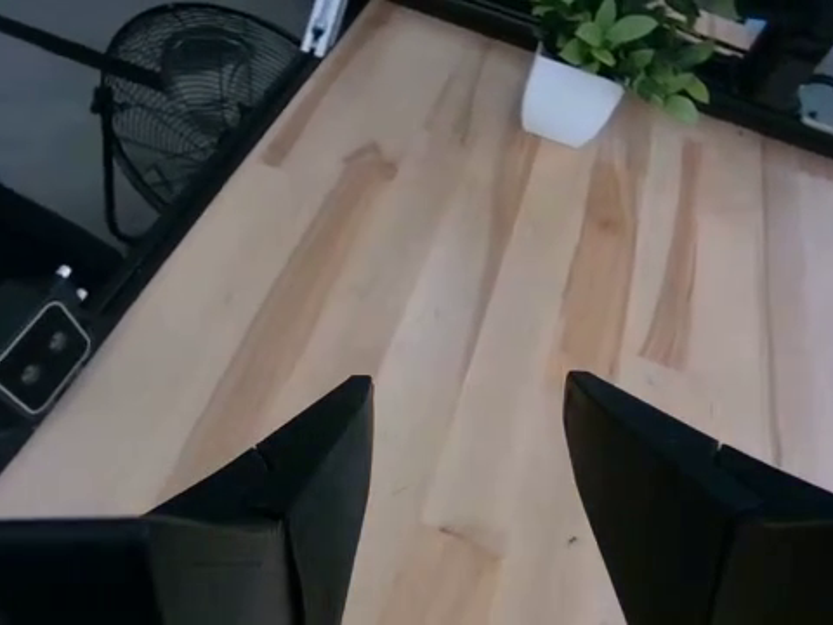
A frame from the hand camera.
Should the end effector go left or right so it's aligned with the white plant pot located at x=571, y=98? right
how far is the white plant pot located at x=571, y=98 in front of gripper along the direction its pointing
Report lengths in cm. 34.0
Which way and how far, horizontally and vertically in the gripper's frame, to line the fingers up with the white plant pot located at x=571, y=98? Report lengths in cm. right by 9.3 / up by 5.7
